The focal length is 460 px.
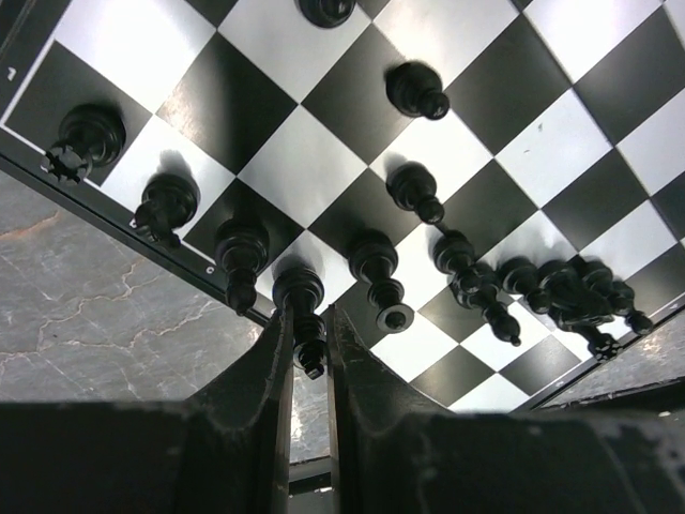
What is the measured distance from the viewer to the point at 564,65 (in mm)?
151

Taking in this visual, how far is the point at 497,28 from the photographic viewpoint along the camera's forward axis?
141 millimetres

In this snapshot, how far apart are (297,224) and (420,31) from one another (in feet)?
0.241

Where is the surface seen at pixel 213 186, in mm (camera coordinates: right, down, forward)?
(-44, -24, 154)

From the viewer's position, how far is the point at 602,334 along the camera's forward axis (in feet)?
0.638

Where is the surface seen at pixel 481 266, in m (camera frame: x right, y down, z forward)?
(0.056, 0.004, 0.190)

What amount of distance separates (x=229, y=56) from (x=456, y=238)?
0.102 m

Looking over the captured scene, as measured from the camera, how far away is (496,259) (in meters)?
0.190

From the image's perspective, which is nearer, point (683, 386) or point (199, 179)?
point (199, 179)

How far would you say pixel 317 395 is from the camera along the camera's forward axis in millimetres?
243

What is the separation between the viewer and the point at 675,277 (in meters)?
0.214

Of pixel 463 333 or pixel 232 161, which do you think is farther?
pixel 463 333

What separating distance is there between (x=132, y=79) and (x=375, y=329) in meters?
0.132

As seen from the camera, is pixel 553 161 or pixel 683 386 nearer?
pixel 553 161

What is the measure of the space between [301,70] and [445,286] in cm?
10.4

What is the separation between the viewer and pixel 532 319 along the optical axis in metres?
0.214

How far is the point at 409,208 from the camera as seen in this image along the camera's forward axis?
161mm
